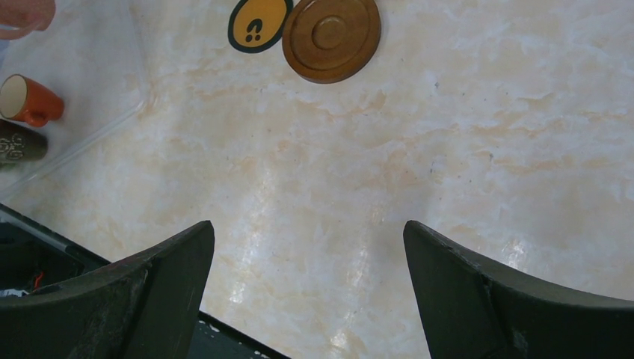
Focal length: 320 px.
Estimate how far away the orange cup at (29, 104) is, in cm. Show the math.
Actual span ~ 5.8 cm
Edge pixels: (23, 121), (38, 83)
Span in pixels = sqrt((38 - 23)**2 + (121 - 83)**2) = 41 px
Distance = focal length * actual span / span in pixels = 320 * 5.8 / 41 = 45.3 cm
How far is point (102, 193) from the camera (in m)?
0.447
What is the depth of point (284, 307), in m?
0.337
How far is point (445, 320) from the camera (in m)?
0.102
